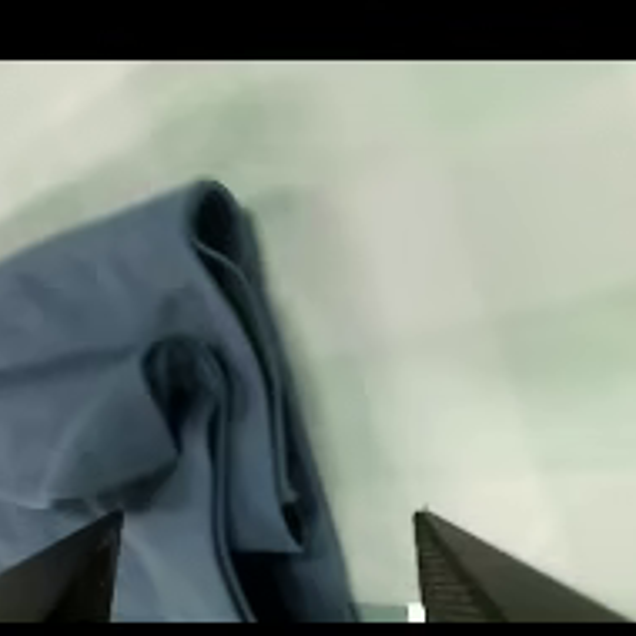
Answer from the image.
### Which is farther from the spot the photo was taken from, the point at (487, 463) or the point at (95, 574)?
The point at (487, 463)

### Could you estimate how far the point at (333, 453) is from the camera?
23.3 centimetres

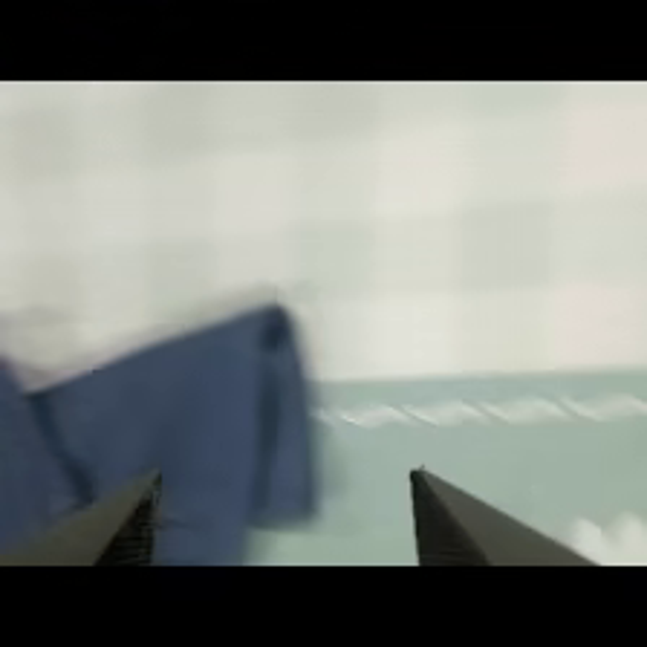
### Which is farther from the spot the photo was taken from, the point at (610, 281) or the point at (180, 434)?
The point at (180, 434)

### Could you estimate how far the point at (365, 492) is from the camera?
34.0 centimetres

